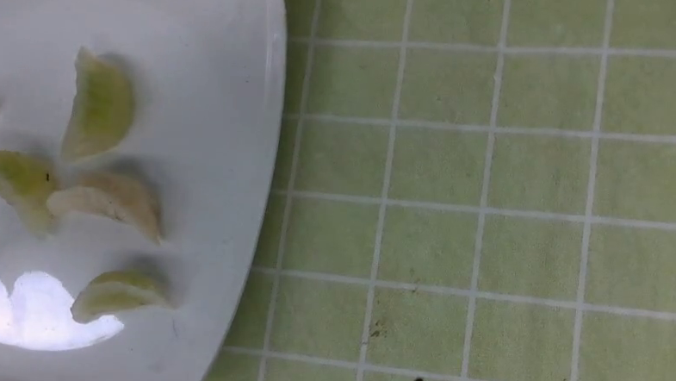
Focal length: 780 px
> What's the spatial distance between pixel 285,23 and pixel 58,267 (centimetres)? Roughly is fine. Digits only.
17
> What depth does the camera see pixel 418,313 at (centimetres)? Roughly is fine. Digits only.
36
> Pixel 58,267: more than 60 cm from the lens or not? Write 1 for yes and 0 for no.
0
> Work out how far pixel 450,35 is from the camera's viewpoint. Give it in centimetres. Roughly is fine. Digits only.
38
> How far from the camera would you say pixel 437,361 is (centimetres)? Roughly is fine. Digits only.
35
